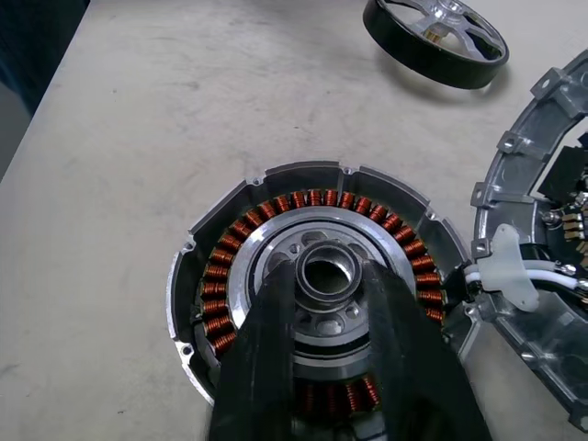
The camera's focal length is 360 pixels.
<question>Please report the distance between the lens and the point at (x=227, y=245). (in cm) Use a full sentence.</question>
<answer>The depth at the point at (x=227, y=245) is 12.7 centimetres.</answer>
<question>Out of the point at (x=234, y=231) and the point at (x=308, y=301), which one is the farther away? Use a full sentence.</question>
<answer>As for the point at (x=234, y=231) and the point at (x=308, y=301), the farther away is the point at (x=234, y=231).</answer>
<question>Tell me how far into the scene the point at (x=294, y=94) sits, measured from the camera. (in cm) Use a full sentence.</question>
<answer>The image puts the point at (x=294, y=94) at a depth of 20.9 centimetres.</answer>
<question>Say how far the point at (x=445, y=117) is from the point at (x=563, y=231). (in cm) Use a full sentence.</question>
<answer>The point at (x=563, y=231) lies at a distance from the point at (x=445, y=117) of about 12.3 centimetres.</answer>
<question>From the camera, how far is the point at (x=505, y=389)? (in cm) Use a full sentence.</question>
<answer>In camera coordinates, the point at (x=505, y=389) has a depth of 11.6 centimetres.</answer>
